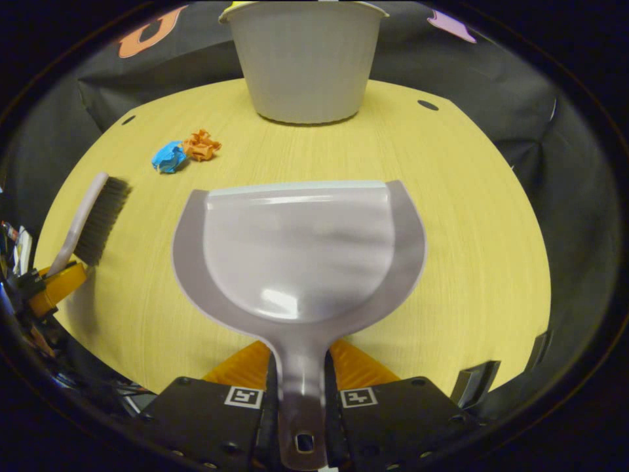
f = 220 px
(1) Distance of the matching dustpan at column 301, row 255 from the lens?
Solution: 17.6cm
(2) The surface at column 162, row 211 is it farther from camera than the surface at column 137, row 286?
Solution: yes
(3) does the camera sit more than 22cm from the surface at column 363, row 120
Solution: yes
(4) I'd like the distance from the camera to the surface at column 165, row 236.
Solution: 20.7cm
